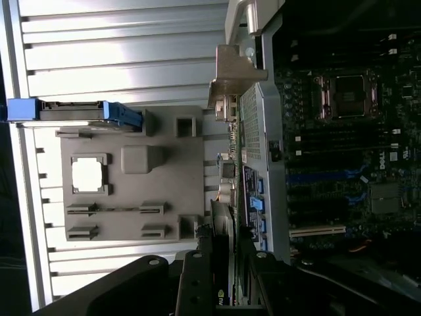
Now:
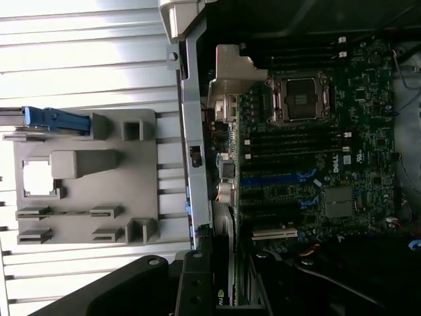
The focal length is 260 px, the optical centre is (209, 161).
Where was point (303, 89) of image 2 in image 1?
[352, 86]
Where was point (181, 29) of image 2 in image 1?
[261, 24]
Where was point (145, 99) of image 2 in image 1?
[191, 95]
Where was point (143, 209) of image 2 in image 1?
[189, 206]
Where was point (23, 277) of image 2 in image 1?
[67, 274]
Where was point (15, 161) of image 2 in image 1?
[62, 158]
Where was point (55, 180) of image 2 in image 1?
[104, 176]
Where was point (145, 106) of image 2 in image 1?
[192, 103]
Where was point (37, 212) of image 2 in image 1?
[87, 208]
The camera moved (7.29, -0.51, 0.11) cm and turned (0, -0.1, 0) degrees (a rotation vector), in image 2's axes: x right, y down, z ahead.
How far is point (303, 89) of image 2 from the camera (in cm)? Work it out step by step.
In image 1: (352, 86)
Lens distortion: small
Without the rotation = (352, 86) rotated by (0, 0.1, 0) degrees = (353, 86)
Parallax in x = 353 - 303 = 50 px
Pixels from centre = 353 - 209 = 144 px
Depth = (focal length * move right - pixels from centre * move ahead) / parallax = (260 * 7.29 - 144 * 0.11) / 50 = (1895.4 - 15.84) / 50 = 1879.56 / 50 = 37.6 cm
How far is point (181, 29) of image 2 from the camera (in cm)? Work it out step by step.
In image 1: (261, 24)
Lens distortion: small
Without the rotation = (261, 24) rotated by (0, 0.1, 0) degrees = (261, 24)
Parallax in x = 261 - 181 = 80 px
Pixels from centre = 261 - 209 = 52 px
Depth = (focal length * move right - pixels from centre * move ahead) / parallax = (260 * 7.29 - 52 * 0.11) / 80 = (1895.4 - 5.72) / 80 = 1889.68 / 80 = 23.6 cm
